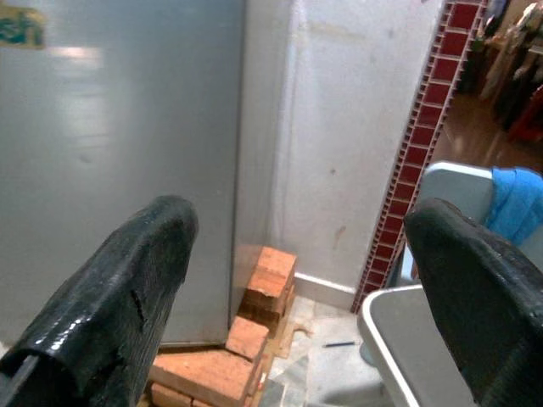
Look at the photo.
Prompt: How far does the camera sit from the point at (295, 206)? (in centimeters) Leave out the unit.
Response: 101

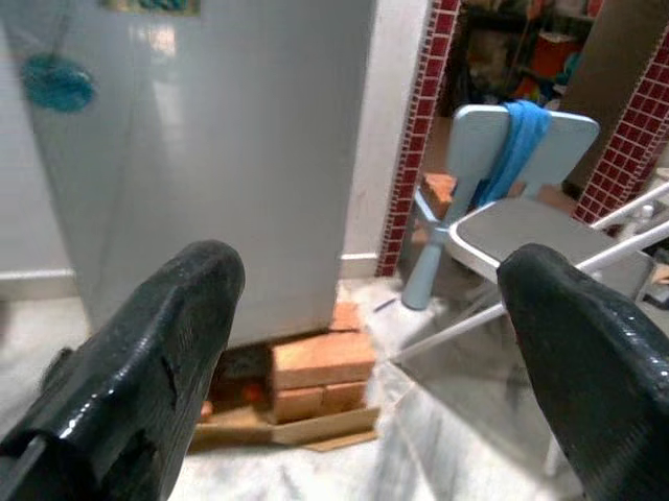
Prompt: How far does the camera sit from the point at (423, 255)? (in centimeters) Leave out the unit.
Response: 119

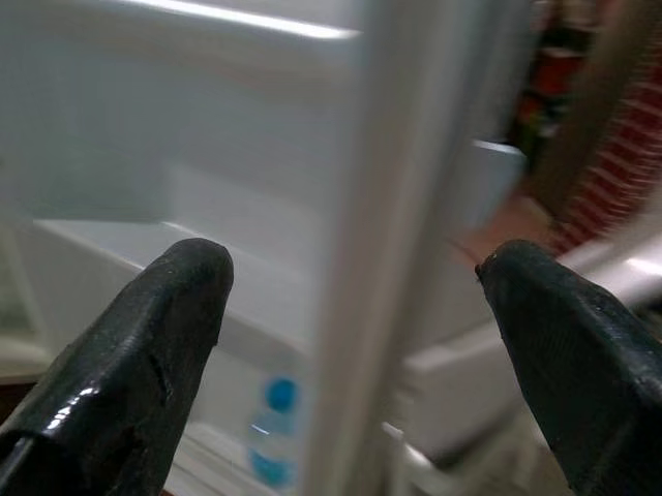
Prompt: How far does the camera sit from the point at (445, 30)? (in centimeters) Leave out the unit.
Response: 16

